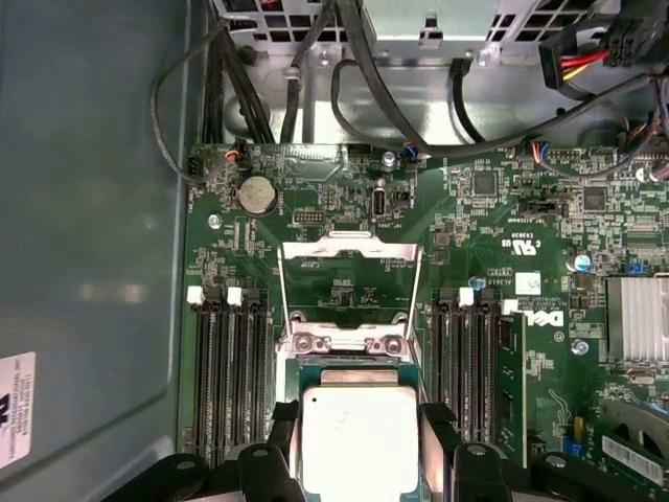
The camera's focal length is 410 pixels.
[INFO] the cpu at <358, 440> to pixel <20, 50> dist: 6.2 in
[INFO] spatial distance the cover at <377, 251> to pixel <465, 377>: 3.1 in
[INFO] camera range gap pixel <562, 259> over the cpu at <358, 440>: 2.8 in
